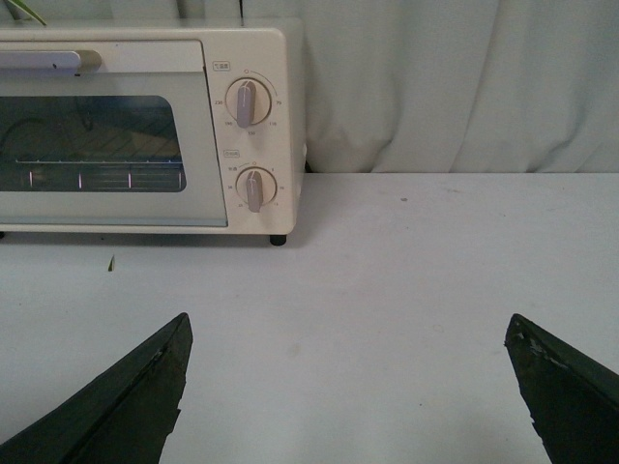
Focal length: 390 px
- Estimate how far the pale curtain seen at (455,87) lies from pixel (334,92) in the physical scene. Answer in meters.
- 0.152 m
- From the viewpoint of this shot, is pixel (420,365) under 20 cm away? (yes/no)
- no
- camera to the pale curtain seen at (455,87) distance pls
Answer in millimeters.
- 483 mm
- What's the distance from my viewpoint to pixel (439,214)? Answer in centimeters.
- 46.5 cm
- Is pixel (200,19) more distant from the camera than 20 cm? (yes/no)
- yes
